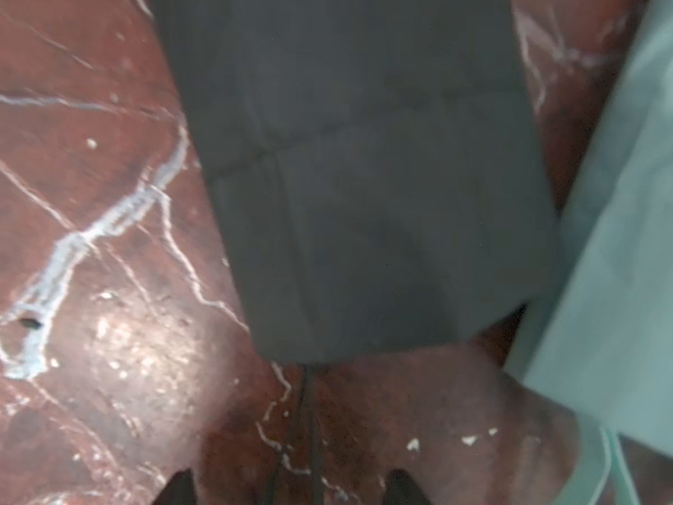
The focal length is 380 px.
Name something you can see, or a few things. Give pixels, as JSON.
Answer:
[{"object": "black sleeve", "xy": [352, 148]}]

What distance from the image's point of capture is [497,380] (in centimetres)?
10.7

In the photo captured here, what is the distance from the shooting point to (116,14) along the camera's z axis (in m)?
0.090

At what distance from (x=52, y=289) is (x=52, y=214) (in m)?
0.019

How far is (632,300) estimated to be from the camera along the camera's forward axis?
76mm

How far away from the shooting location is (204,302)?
96 millimetres

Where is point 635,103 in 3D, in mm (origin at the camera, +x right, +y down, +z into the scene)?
(60, -28, 88)

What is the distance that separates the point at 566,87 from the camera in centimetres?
10.5

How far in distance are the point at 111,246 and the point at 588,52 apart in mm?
128

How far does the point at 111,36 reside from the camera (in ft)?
0.295

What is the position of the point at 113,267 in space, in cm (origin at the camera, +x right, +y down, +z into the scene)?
(-5.9, 0.4, 9.3)

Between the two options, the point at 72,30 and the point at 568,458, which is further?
the point at 568,458

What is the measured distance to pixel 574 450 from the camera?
0.111 meters

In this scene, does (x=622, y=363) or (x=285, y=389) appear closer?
(x=622, y=363)

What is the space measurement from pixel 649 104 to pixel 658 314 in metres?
0.040

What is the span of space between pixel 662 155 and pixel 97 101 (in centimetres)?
12.3

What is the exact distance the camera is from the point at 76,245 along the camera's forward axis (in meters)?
0.091
